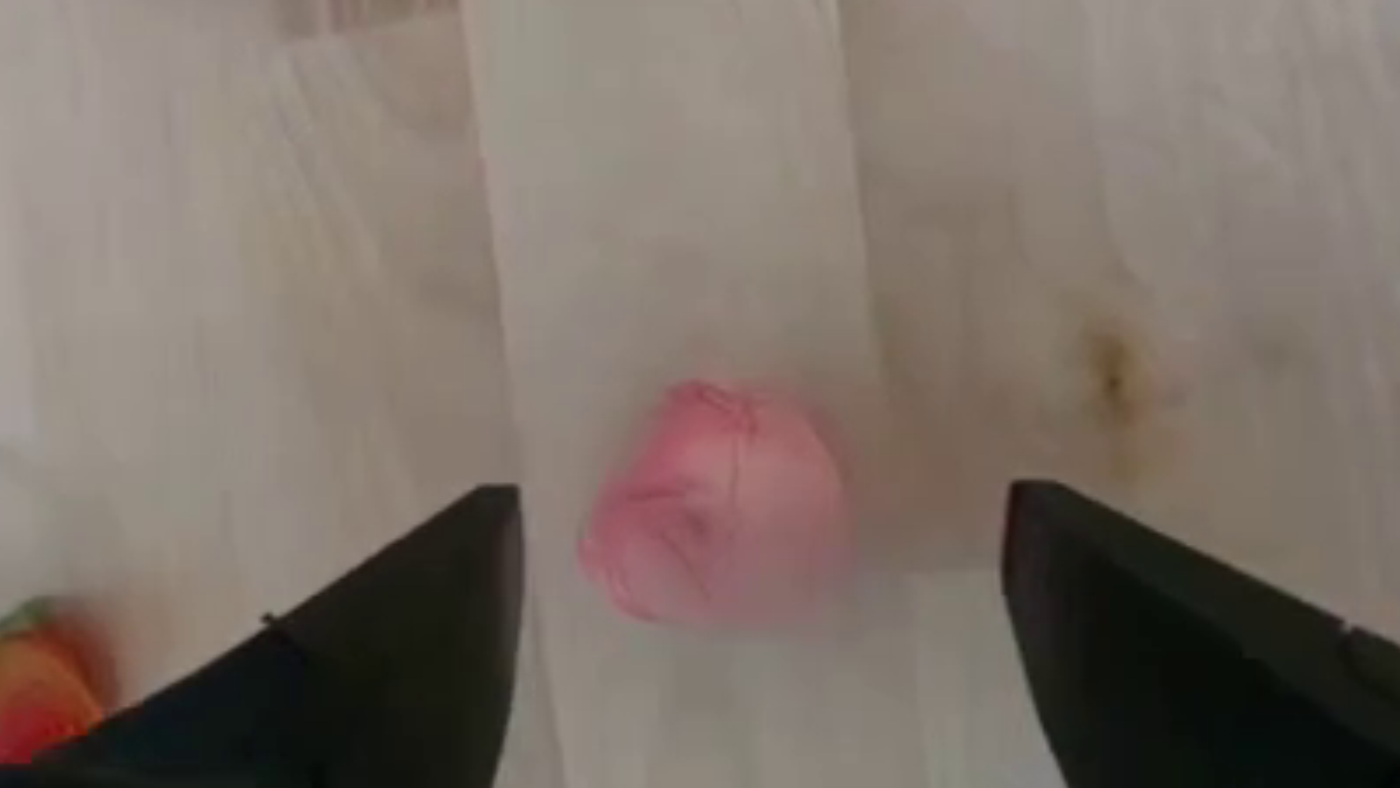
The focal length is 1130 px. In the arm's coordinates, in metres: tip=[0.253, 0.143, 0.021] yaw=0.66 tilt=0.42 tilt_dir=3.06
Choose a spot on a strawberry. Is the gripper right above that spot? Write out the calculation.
Strawberry: pixel (12, 684)
Spot straight below the gripper: (792, 489)
Error right in the image ≈ -0.108 m
Error up in the image ≈ -0.035 m
Image right, in the arm's axes = (cos(yaw), sin(yaw)) = (cos(0.66), sin(0.66)) = (0.790, 0.613)
Image up, in the arm's axes = (-sin(yaw), cos(yaw)) = (-0.613, 0.790)
Move = error right × image right + error up × image up = -0.108 × (0.790, 0.613) + (-0.035) × (-0.613, 0.790) = (-0.064, -0.094) m
Goal = tip + move = (0.253, 0.143) + (-0.064, -0.094) = (0.189, 0.049) m
Length of the move = √((-0.064)² + (-0.094)²) = 0.114 m
Lined up (within 0.02 m)? 0.114 ≥ 0.02, so no
